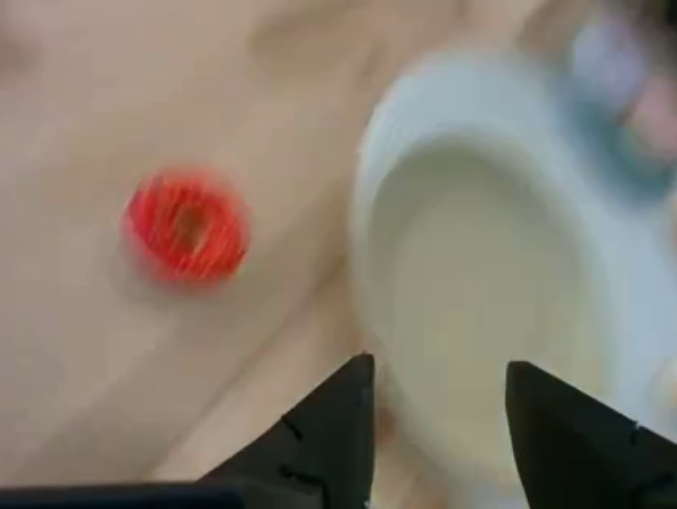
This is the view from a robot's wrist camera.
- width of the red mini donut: 42 mm.
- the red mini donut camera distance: 196 mm.
